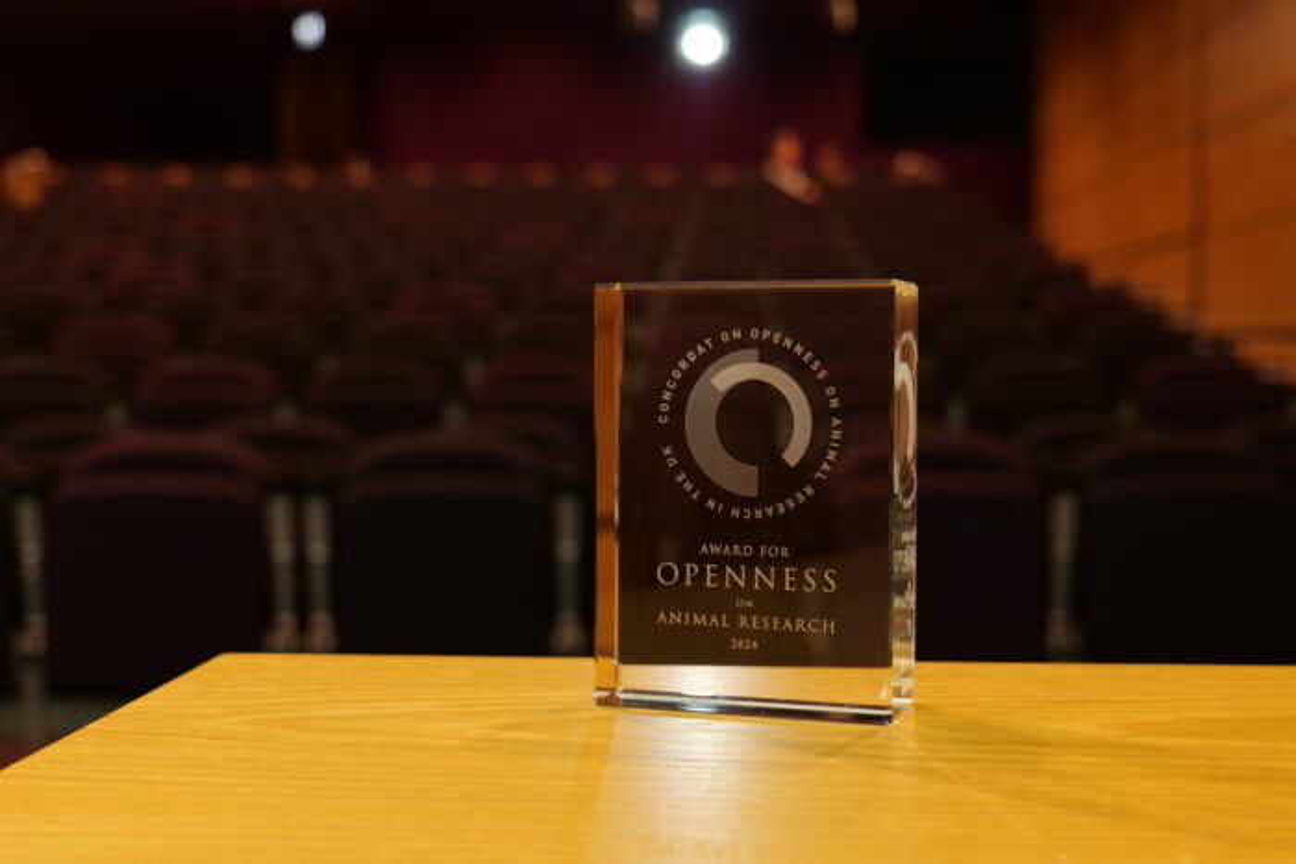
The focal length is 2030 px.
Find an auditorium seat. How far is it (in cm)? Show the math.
Position in the image: (152, 561)
Endpoints: (95, 689), (210, 435)
Apparent span = √((210 - 95)² + (689 - 435)²) = 279 px
True span ≈ 65.0 cm
Depth = focal length × true span / apparent span = 2030 × 65.0 / 279 = 472.9 cm
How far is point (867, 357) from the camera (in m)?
1.84
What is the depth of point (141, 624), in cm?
473.2
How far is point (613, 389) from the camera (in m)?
1.90
